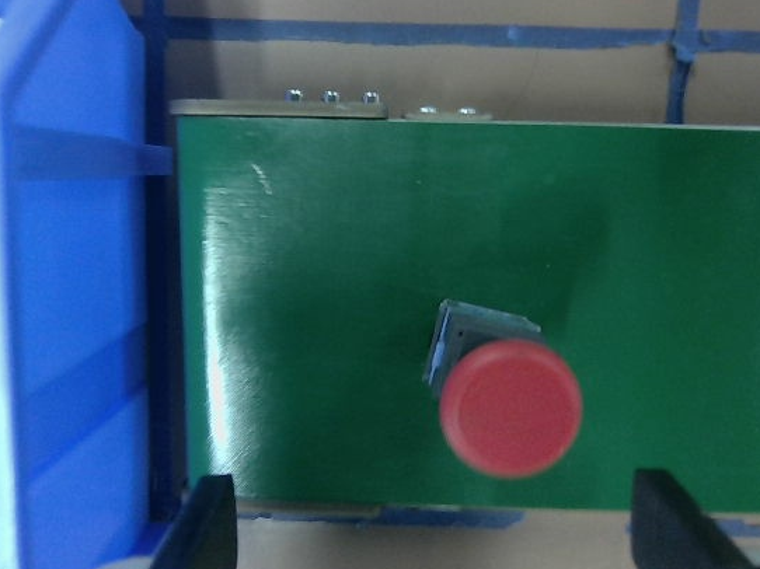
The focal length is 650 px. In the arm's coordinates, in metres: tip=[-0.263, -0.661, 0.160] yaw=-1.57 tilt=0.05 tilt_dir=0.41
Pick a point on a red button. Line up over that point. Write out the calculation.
Red button: at (509, 400)
Going straight down, the gripper lands at: (417, 391)
Offset right in the image ≈ 0.026 m
Offset up in the image ≈ 0.012 m
Image right, in the arm's axes = (cos(yaw), sin(yaw)) = (cos(-1.57), sin(-1.57)) = (0.001, -1.000)
Image up, in the arm's axes = (-sin(yaw), cos(yaw)) = (1.000, 0.001)
Move = offset right × image right + offset up × image up = 0.026 × (0.001, -1.000) + 0.012 × (1.000, 0.001) = (0.012, -0.026) m
New position = tip + move = (-0.263, -0.661) + (0.012, -0.026) = (-0.251, -0.687) m
Distance to move = √(0.012² + (-0.026)²) = 0.029 m
Lined up before the move (within 0.02 m)? 0.029 ≥ 0.02, so no
